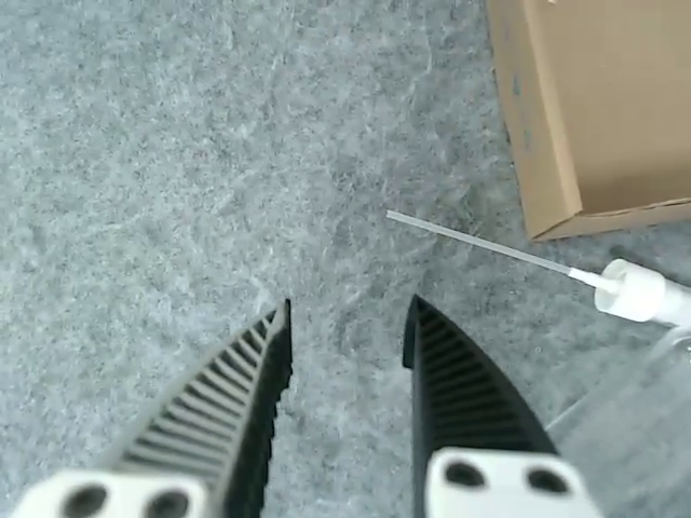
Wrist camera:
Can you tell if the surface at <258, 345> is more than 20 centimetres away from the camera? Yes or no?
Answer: no
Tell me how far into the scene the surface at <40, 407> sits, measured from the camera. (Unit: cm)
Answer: About 23.2 centimetres from the camera.
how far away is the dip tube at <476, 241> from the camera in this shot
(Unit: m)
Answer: It's 0.218 metres away.
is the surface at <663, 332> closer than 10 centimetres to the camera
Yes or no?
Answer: no
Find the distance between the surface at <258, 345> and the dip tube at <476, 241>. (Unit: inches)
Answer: Close to 5.3 inches.
